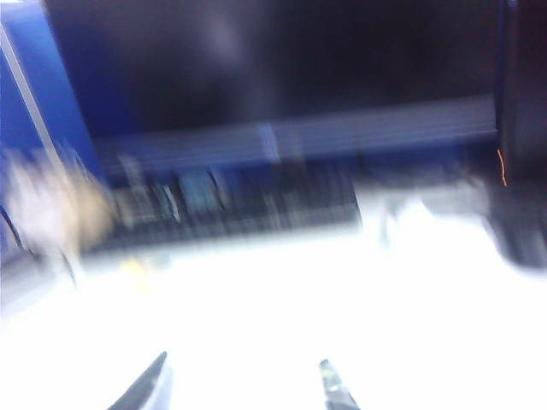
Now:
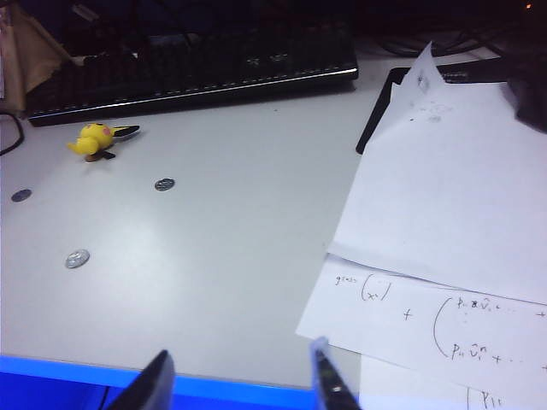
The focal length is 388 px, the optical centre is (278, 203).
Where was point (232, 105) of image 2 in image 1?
[254, 240]
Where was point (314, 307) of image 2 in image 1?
out of view
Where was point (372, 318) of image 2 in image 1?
out of view
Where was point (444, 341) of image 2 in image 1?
out of view
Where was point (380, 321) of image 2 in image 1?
out of view
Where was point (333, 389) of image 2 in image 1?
on the gripper
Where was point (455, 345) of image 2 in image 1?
out of view
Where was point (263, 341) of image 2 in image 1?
out of view
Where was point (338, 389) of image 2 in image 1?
on the gripper
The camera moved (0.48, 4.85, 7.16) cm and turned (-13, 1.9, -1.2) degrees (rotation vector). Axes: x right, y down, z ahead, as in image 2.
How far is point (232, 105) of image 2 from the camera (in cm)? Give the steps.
Same point in image 1: (254, 240)
Lens distortion: small
Corrected for the turn = (254, 240) rotated by (13, -1.9, 1.2) degrees = (241, 151)
Disparity in y = 151 − 105 = 46 px
Pixels from centre = 151 − 203 = -52 px
Depth = (focal length × move down − pixels from centre × move ahead) / disparity = (388 × 4.85 − (-52) × 7.16) / 46 = (1881.8 − (-372.32)) / 46 = 2254.12 / 46 = 49.0 cm
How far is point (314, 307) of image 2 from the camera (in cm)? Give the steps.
Same point in image 1: out of view, so can't triangulate
Depth by eye ≈ 24.6 cm
